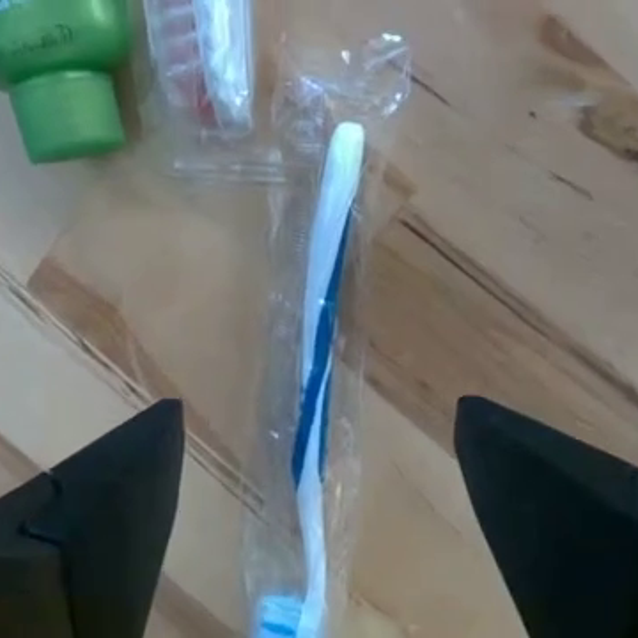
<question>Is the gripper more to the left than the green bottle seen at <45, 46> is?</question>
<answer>no</answer>
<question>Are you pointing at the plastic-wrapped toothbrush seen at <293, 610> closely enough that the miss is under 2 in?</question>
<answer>no</answer>
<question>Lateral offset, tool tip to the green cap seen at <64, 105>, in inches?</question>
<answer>2.2 in left</answer>
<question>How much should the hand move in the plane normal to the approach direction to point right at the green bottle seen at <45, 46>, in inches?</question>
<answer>2.3 in left, 2.6 in up</answer>
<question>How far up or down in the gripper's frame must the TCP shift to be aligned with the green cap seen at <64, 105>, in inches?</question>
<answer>2.2 in up</answer>
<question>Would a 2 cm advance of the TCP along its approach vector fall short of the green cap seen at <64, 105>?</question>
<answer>yes</answer>
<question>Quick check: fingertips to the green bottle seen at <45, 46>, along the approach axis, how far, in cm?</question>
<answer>3.3 cm</answer>
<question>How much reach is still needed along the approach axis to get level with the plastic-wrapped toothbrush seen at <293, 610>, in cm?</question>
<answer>2.3 cm</answer>
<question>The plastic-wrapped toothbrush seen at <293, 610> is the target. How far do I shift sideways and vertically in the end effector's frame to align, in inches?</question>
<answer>0.2 in left, 2.9 in down</answer>
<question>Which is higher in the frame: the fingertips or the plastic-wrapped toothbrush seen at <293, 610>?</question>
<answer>the fingertips</answer>
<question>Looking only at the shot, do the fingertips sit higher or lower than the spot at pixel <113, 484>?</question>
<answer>higher</answer>
